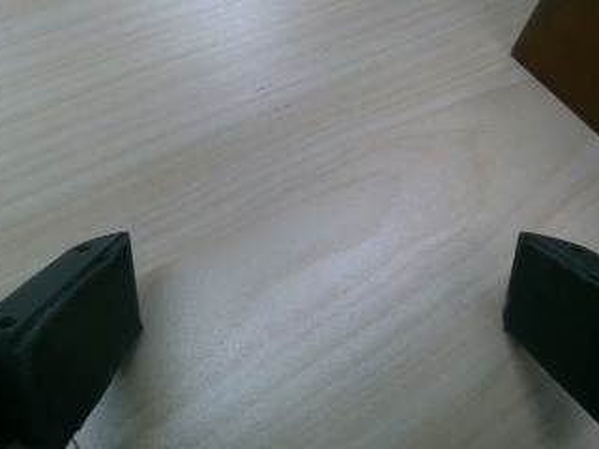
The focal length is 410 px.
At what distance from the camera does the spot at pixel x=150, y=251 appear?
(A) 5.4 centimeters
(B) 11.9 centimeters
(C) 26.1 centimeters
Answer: (B) 11.9 centimeters
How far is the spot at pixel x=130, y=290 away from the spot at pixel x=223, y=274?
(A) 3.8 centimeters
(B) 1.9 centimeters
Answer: (A) 3.8 centimeters
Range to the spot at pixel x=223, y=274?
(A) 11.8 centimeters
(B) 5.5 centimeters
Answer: (A) 11.8 centimeters
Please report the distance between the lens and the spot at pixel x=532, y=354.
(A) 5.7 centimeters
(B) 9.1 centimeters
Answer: (B) 9.1 centimeters
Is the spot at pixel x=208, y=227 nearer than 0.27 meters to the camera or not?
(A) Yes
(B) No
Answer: (A) Yes
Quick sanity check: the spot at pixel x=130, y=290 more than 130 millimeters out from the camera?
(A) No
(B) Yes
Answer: (A) No
